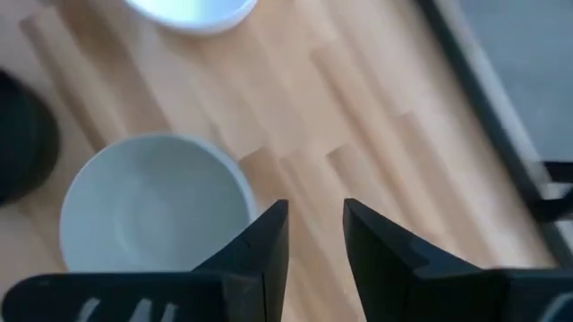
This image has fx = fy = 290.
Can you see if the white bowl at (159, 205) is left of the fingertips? yes
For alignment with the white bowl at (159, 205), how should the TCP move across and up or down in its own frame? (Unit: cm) left by 16.2, then down by 10.7
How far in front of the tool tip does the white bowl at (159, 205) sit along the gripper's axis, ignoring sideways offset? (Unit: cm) 19.6
